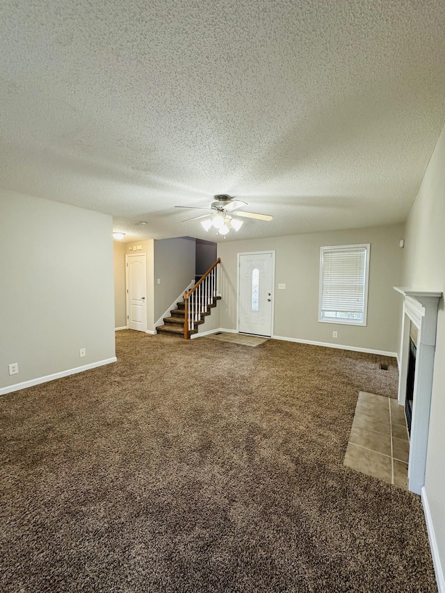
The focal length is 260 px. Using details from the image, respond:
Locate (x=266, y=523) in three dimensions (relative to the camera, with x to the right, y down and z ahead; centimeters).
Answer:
(26, 134, 151)

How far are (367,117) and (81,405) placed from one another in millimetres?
3696

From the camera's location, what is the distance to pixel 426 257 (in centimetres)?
212

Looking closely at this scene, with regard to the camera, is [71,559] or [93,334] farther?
[93,334]

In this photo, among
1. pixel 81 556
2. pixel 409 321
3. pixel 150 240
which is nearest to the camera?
pixel 81 556

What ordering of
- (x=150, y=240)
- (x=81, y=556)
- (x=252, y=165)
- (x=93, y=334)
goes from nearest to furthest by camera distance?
(x=81, y=556), (x=252, y=165), (x=93, y=334), (x=150, y=240)

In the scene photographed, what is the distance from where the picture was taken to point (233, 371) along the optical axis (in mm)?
4000

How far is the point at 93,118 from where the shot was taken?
1696 millimetres

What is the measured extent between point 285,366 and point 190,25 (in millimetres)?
4077

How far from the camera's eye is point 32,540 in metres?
1.39

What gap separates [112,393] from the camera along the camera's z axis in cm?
321

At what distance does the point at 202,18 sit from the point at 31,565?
2.61 metres

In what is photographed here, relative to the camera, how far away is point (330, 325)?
536 centimetres

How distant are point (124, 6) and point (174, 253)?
6299mm

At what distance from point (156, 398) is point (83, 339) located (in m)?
1.72

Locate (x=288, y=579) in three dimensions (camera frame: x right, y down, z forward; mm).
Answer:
(313, 1347, 1221)

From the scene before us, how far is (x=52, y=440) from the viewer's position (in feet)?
7.48

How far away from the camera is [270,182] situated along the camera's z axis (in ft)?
8.87

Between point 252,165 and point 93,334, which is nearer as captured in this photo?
point 252,165

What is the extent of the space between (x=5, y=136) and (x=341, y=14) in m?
2.24

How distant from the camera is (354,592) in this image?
1168 mm

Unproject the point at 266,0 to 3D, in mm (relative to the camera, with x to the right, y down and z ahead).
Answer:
(165, -1107, 958)

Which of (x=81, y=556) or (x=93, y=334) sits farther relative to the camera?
(x=93, y=334)
